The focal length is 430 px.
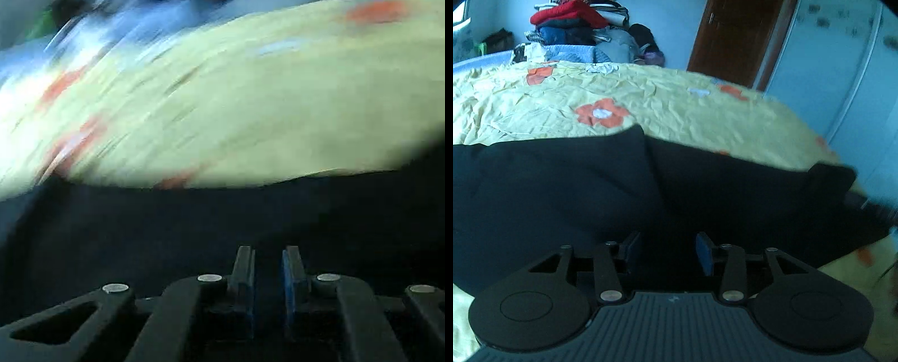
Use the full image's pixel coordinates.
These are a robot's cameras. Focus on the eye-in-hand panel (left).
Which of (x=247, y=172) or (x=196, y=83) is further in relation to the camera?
(x=196, y=83)

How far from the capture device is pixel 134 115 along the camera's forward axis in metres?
0.513

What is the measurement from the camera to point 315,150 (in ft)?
1.021

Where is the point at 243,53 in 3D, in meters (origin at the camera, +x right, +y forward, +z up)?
(0.027, 0.561, 0.171)

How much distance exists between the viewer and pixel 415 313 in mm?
77

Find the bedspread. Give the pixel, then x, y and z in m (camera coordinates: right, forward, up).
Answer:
[331, 94], at (0.098, 0.378, 0.079)

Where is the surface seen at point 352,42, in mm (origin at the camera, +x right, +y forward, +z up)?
(148, 463, 160)

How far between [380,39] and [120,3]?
173.6 cm

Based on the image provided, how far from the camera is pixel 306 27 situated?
568 millimetres

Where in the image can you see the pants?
(331, 220)

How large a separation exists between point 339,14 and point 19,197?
479mm

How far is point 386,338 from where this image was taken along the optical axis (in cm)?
6.7

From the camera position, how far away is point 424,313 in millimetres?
74

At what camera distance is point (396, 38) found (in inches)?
16.81

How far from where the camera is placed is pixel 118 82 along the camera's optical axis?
662mm

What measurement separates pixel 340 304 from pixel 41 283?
0.256 metres

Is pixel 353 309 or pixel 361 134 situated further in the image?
pixel 361 134

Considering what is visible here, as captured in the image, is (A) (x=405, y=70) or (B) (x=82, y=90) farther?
(B) (x=82, y=90)

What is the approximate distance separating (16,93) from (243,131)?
0.740 m
